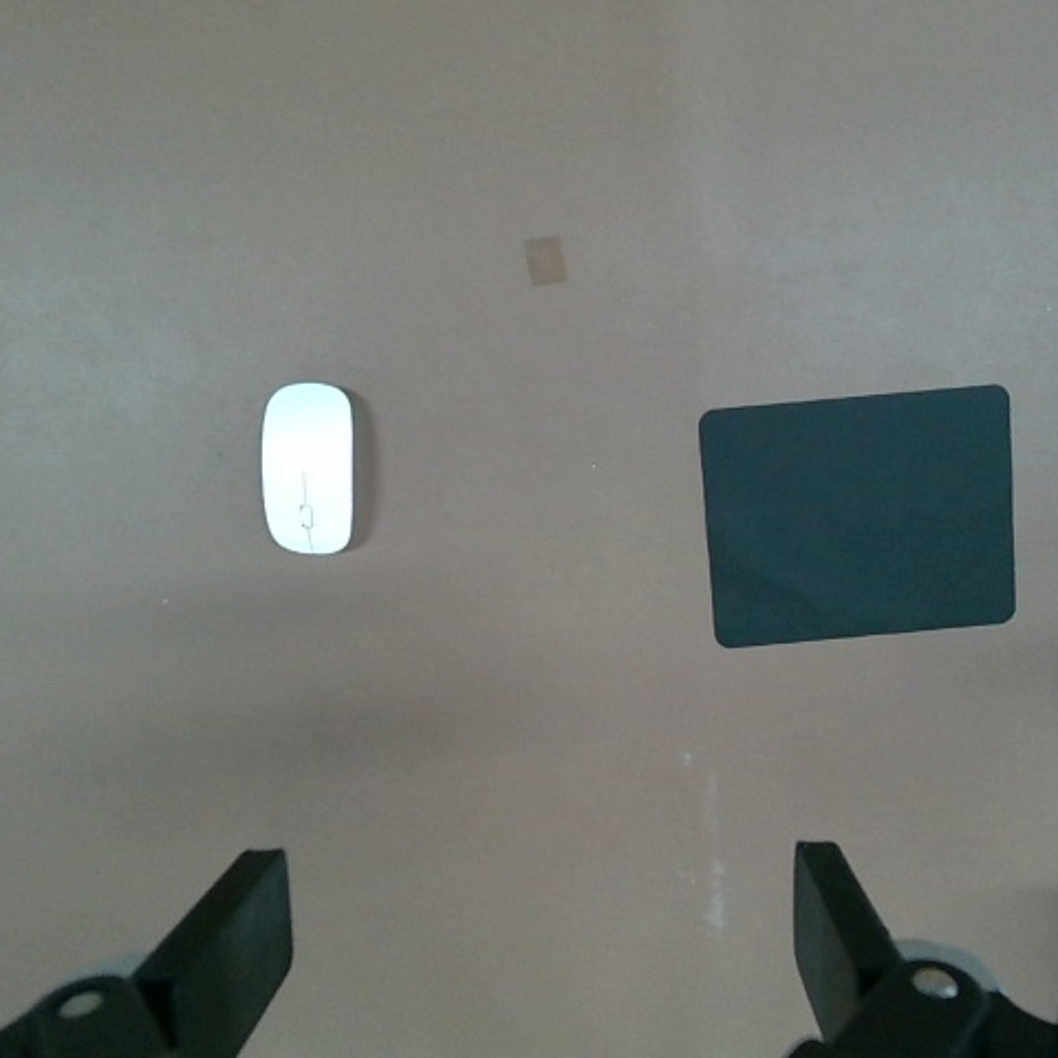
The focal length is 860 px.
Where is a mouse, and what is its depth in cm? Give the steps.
Location: (307, 435)
Opposite edges: (306, 382), (310, 554)
Size in pixels = √((310 − 306)² + (554 − 382)²) = 172 px
Physical size ≈ 11.2 cm
Depth = focal length × physical size / size in pixels = 860 × 11.2 / 172 = 56.0 cm
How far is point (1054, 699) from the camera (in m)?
0.591
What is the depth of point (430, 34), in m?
0.528
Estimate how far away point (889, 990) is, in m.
0.104
